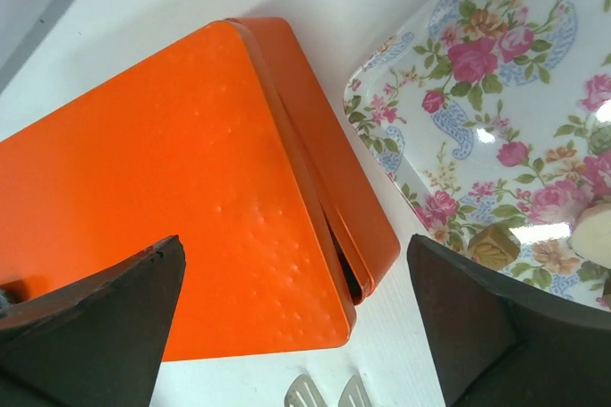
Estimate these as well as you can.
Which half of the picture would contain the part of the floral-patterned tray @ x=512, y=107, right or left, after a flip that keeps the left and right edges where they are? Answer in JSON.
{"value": "right"}
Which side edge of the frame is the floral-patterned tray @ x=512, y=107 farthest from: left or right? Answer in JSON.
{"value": "left"}
